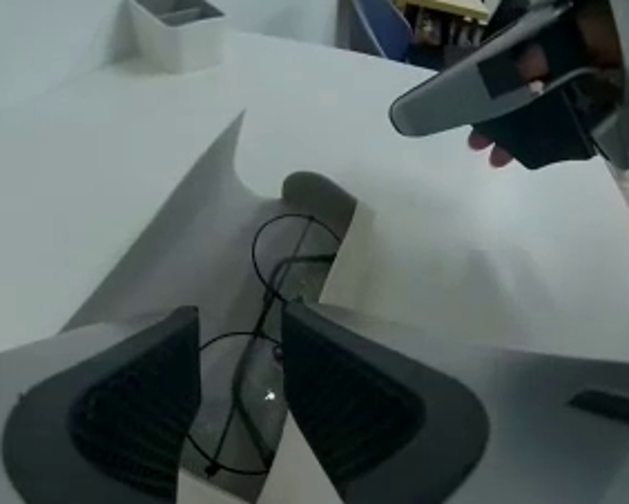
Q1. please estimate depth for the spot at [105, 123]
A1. I'd say 0.243 m.

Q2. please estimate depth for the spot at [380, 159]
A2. I'd say 0.264 m.

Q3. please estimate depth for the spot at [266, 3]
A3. I'd say 0.606 m.

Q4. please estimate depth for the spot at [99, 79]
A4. I'd say 0.288 m.

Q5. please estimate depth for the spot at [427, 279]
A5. I'd say 0.199 m.

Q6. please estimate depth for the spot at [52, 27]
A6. I'd say 0.224 m.

